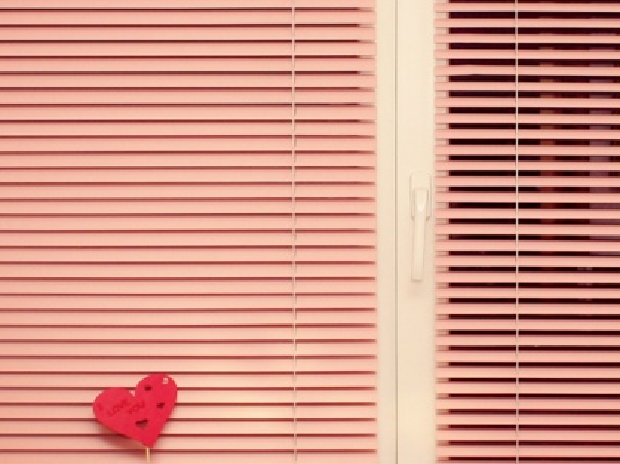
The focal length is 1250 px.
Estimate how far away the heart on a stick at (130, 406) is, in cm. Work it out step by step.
Edge pixels: (97, 394), (165, 425)
Physical size ≈ 11.4 cm
Size in pixels = sqrt((165 - 97)^2 + (425 - 394)^2) = 75 px
Depth = focal length * physical size / size in pixels = 1250 * 11.4 / 75 = 190.0 cm
